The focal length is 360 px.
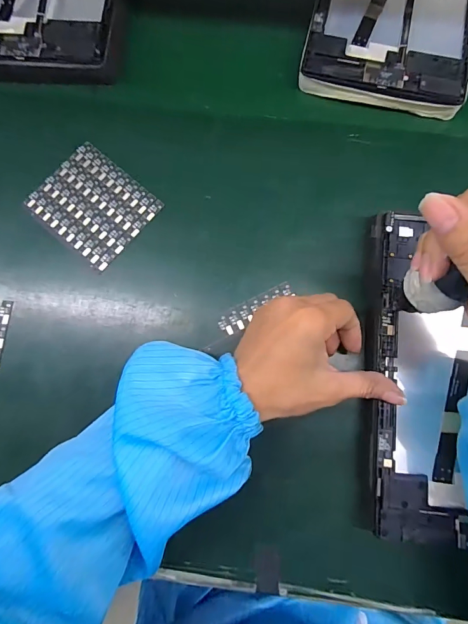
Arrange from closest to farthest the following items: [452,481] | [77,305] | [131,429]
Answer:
[131,429] < [452,481] < [77,305]

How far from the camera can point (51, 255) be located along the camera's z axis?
325mm

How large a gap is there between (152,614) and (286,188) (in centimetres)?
43.6

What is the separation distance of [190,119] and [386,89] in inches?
7.39

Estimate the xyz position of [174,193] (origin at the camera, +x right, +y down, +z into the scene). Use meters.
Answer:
(-0.052, -0.109, 0.324)

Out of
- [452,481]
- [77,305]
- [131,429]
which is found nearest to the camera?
[131,429]

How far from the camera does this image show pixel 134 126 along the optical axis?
34.5 cm

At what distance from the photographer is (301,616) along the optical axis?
1.179 ft

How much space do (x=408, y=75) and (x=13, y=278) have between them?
0.397 meters

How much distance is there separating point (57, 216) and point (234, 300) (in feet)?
0.574

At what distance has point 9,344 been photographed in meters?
0.322

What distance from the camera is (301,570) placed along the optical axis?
0.287 m

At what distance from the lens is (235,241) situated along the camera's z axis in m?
0.325

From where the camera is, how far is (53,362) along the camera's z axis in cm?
32.3

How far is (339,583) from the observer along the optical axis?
0.280m

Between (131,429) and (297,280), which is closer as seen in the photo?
(131,429)

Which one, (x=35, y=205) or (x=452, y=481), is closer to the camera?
(x=452, y=481)

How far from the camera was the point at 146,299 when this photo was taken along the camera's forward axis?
316mm

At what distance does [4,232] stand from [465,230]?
35.9 centimetres

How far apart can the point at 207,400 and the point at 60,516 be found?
105 millimetres

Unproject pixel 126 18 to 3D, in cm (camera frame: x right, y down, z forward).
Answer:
(-11.4, -31.6, 36.8)

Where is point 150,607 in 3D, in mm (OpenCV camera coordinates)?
(-80, 290, 395)

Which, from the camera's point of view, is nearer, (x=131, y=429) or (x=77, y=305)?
(x=131, y=429)
